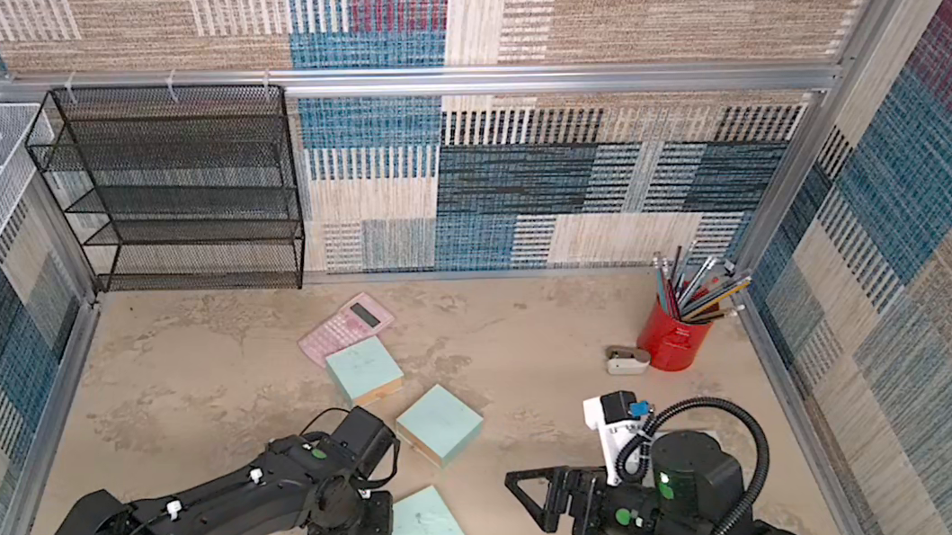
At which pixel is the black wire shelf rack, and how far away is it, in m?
(154, 184), 1.119 m
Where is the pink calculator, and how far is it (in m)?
(359, 319), 1.146 m
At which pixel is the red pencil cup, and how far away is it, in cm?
(670, 343), 103.9 cm
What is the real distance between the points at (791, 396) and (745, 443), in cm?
17.7
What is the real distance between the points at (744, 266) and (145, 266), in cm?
109.0
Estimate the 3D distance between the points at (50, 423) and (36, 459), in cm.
6.5
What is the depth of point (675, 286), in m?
1.053
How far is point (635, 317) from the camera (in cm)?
117.4
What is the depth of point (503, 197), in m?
1.150
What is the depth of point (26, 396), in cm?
106.8
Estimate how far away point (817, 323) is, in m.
1.063
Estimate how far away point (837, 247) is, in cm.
100.5
